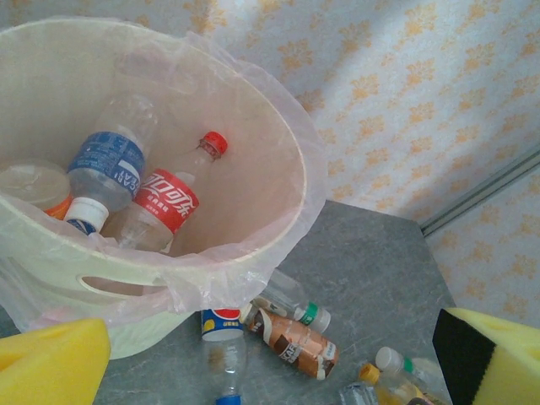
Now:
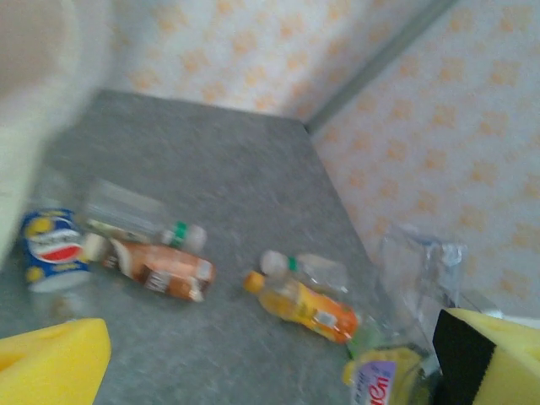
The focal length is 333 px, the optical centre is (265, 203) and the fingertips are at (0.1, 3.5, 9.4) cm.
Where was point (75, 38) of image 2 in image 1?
[308, 179]
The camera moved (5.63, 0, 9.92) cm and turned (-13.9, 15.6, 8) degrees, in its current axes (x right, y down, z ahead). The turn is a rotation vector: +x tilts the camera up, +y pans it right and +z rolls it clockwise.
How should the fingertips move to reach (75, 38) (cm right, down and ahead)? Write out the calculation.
In image 1: (308, 179)
Lens distortion: small
With the camera's turn undone = (308, 179) rotated by (13.9, -15.6, -8) degrees = (207, 95)
Disparity in x = 207 − 75 = 132 px
Pixels from centre = 207 − 265 = -58 px
Depth = (focal length × move right − pixels from centre × move ahead) / disparity = (333 × 5.63 − (-58) × 9.92) / 132 = (1874.79 − (-575.36)) / 132 = 2450.15 / 132 = 18.6 cm
Right of the camera ≈ -10.8 cm
Down from the camera ≈ -9.4 cm
From the fingertips = (right, down, depth) − fingertips = (-10.8, -9.4, 18.6) − (0.1, 3.5, 9.4) = (-10.9, -12.9, 9.2) cm
Between the fingers? no
